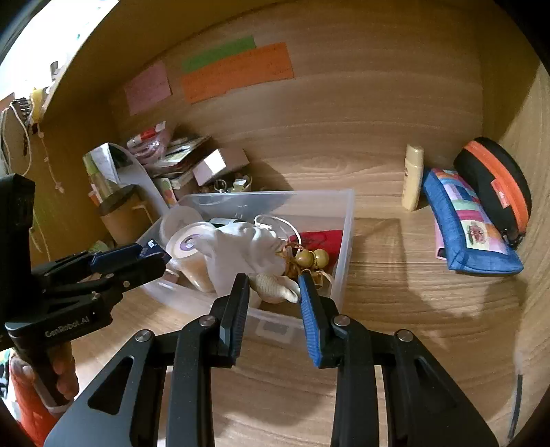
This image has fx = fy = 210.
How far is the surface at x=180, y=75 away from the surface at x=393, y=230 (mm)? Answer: 454 mm
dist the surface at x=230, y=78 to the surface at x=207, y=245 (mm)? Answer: 295 mm
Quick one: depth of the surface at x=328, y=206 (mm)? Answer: 245 mm
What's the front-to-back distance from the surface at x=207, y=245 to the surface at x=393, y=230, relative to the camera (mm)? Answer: 107 mm
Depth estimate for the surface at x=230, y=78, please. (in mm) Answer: 287 mm
